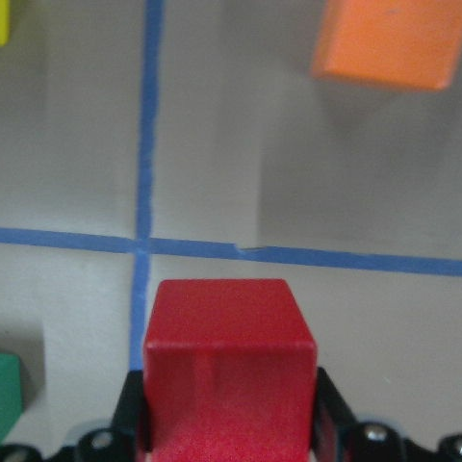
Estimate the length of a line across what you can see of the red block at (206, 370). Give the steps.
Real span: about 5.0 cm
Opposite edges: (144, 370), (316, 370)
Span in the image = 316 - 144 = 172 px
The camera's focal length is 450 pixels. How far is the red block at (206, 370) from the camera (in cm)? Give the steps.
Distance = focal length * real span / span in the image = 450 * 5.0 / 172 = 13.1 cm
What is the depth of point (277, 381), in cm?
13.0
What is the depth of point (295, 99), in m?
0.232
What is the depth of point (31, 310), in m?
0.281
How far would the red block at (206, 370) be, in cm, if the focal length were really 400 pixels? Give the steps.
Distance = focal length * real span / span in the image = 400 * 5.0 / 172 = 11.6 cm
